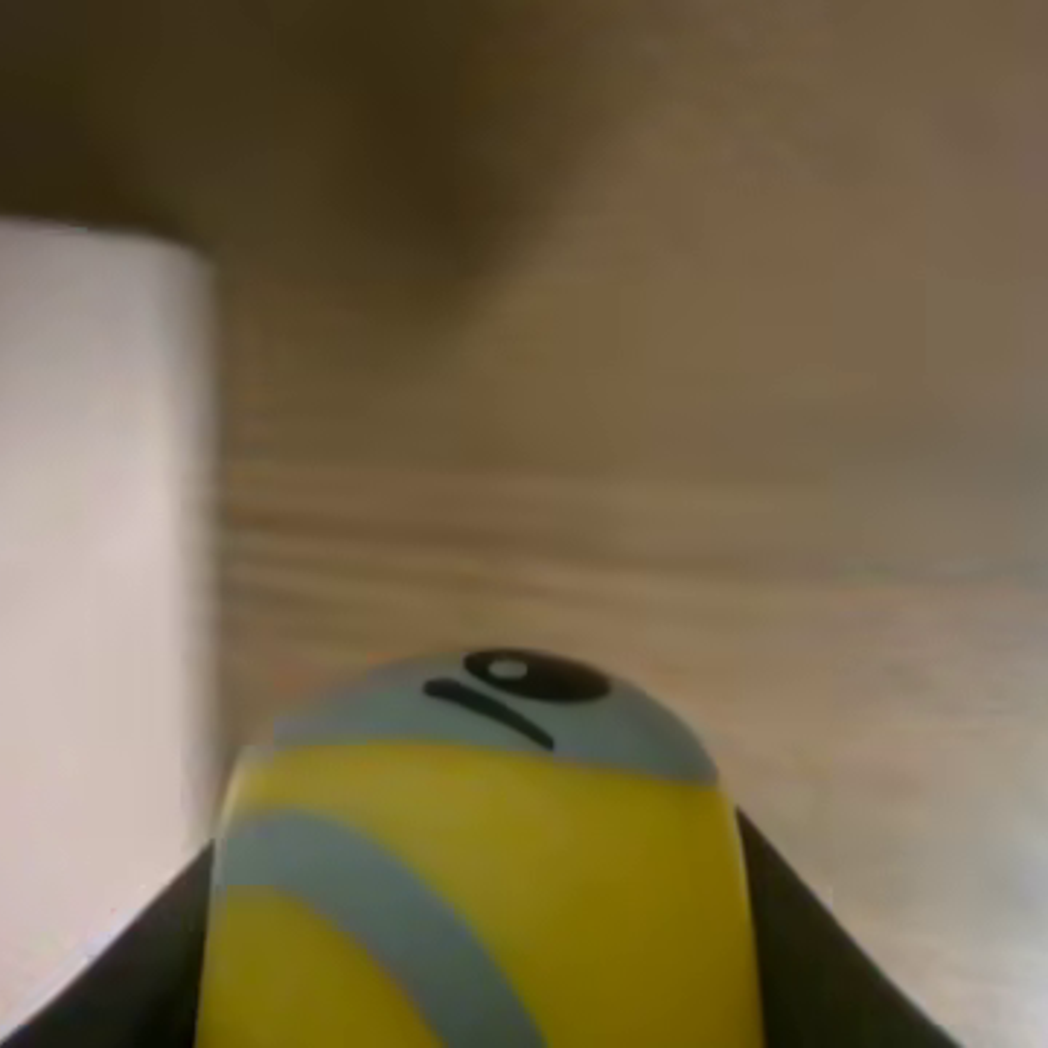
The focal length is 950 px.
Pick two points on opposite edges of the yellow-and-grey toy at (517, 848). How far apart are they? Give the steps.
Actual span: about 4.3 cm
Endpoints: (219, 848), (737, 848)
Apparent span = 737 - 219 = 518 px
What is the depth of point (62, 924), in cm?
22.9
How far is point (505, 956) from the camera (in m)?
0.068
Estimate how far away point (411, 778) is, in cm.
7.6
